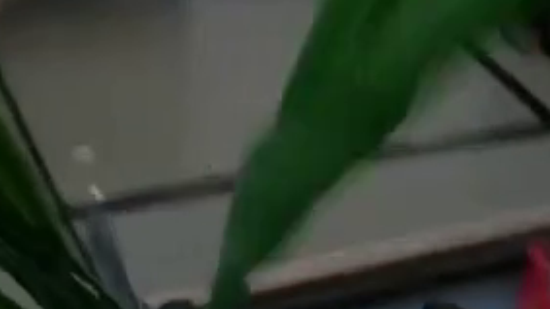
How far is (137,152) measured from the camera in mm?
1814

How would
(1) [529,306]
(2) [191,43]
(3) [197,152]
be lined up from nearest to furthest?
(1) [529,306], (3) [197,152], (2) [191,43]

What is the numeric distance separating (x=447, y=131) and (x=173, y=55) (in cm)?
97.0

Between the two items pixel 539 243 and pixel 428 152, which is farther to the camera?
pixel 428 152

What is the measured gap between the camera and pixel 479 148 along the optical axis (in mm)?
1975

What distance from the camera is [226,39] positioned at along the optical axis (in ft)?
7.771

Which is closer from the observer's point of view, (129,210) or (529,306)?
(529,306)

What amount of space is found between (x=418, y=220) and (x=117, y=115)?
953 mm

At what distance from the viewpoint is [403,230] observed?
1.654 meters

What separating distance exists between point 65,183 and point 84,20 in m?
0.947

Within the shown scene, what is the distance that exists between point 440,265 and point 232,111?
167.1 cm

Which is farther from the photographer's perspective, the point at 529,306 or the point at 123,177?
the point at 123,177

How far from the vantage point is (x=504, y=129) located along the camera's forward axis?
2069mm

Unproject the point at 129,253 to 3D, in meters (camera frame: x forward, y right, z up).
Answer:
(1.496, -0.353, -0.240)

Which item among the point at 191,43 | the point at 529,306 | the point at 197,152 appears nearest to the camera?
the point at 529,306

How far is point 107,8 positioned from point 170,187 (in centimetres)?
109.7

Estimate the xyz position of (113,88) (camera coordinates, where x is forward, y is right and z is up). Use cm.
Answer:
(206.2, -52.5, 21.1)

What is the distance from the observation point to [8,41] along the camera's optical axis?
224.4 cm

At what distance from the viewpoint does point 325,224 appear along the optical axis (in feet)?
5.403

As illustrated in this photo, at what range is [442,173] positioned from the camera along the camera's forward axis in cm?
186.1

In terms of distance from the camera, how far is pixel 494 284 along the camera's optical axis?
1.222 feet

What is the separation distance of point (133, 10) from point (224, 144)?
2.998ft

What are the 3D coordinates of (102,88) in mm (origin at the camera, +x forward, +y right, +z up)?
(2057, -562, 211)
